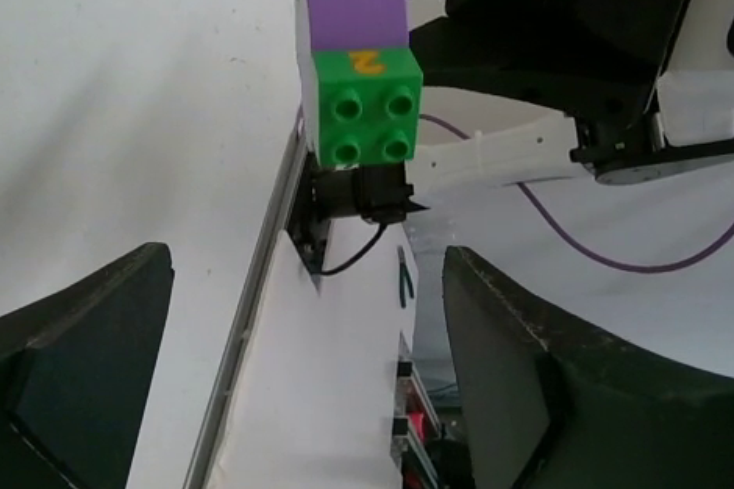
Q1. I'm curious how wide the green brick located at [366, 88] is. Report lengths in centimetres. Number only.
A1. 3.0

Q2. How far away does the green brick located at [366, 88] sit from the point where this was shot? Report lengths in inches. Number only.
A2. 7.1

